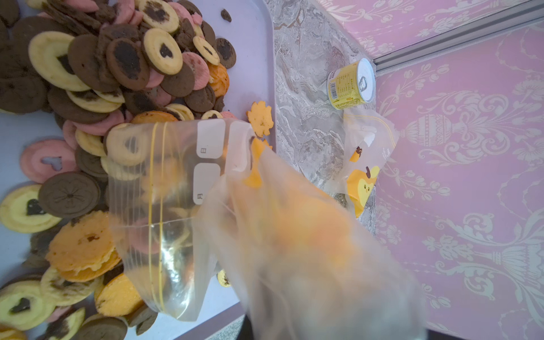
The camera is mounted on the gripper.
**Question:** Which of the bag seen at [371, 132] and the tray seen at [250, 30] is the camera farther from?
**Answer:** bag

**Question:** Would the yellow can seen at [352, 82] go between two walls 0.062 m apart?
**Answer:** no

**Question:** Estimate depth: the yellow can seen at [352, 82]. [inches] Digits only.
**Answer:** 13.4

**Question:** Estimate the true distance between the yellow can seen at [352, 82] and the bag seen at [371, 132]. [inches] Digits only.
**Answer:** 4.0

